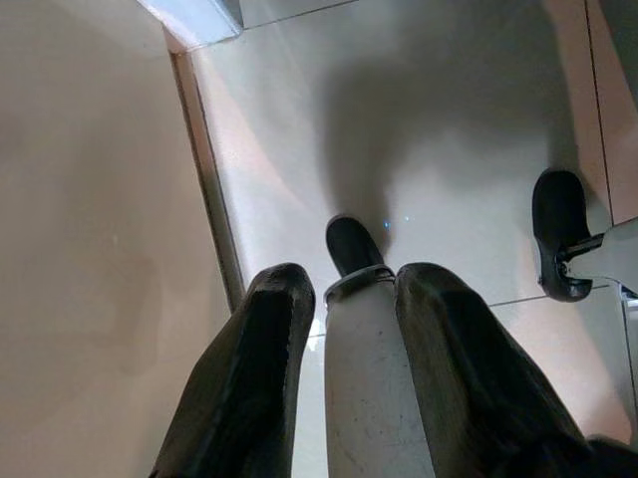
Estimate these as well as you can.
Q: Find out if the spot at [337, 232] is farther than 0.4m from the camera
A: Yes
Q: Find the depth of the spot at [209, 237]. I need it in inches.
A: 22.2
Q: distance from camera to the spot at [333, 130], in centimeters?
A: 60.9
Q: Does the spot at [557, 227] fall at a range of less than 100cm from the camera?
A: Yes
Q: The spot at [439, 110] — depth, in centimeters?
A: 59.0
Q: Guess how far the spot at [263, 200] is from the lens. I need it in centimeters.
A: 63.7
